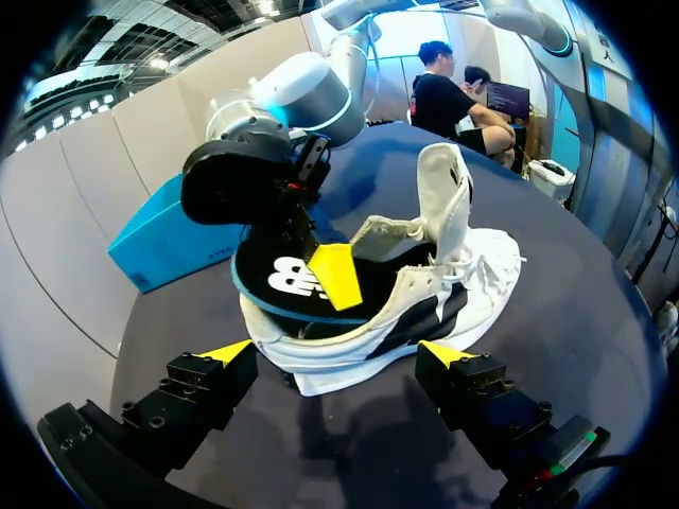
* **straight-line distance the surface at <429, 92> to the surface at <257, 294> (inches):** 55
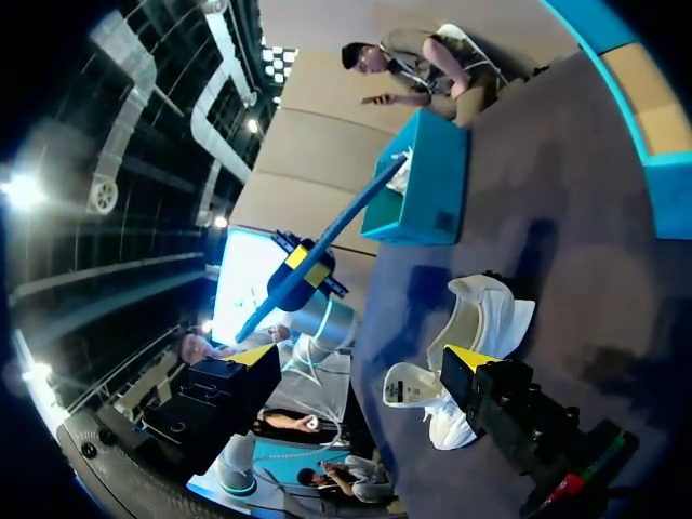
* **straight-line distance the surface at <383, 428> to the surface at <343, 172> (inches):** 89
